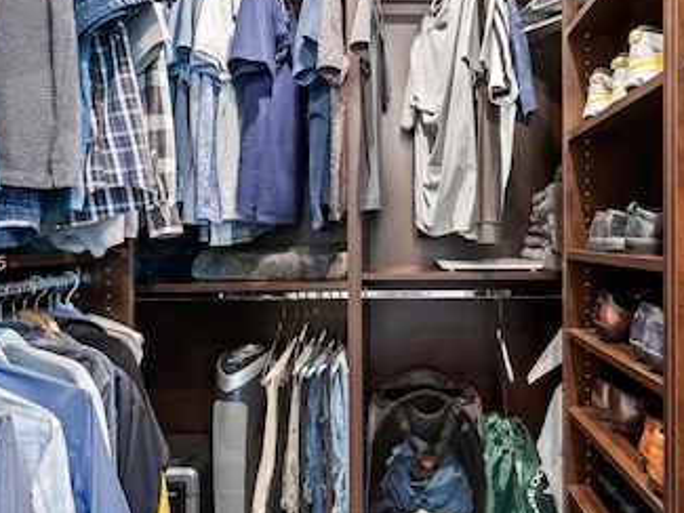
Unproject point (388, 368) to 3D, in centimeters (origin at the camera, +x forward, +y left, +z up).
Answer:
(237, -17, -39)

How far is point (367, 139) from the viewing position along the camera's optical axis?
202cm

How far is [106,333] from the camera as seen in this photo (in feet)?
5.35

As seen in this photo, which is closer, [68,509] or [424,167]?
[68,509]

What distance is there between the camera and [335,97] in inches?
77.7

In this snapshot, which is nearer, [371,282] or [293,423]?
[293,423]

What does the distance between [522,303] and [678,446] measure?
1351 millimetres

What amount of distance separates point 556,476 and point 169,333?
1.37m

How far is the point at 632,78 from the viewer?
4.25 ft

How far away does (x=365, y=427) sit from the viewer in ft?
6.66

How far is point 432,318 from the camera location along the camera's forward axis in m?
2.35

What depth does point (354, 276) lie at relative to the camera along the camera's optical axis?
1.97 m

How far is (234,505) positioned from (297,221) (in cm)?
86

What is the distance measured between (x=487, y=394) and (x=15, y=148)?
1.72 m

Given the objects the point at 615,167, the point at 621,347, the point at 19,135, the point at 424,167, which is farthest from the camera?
the point at 424,167

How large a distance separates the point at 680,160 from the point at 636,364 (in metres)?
0.43

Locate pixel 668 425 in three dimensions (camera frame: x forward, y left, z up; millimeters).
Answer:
(1015, -511, -265)

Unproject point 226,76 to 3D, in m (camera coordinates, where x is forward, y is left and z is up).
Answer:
(1.99, 0.32, 0.51)

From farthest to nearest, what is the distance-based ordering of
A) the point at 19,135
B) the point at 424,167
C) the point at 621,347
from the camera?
the point at 424,167 > the point at 621,347 > the point at 19,135

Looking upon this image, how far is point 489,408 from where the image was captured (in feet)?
7.64

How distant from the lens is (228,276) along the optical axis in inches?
82.7

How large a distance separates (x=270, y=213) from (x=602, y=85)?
95 cm

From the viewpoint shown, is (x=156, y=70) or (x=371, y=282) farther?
(x=371, y=282)
